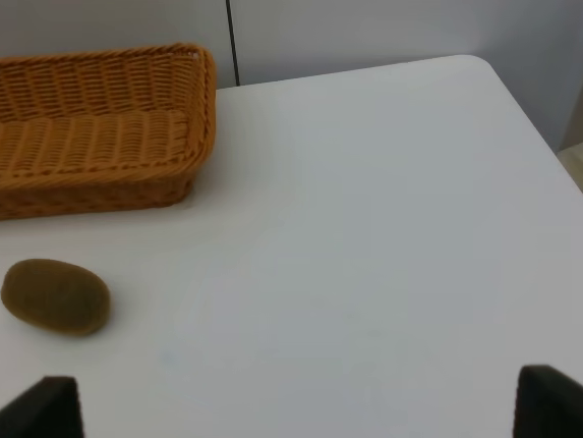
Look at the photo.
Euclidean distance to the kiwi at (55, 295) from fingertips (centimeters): 35
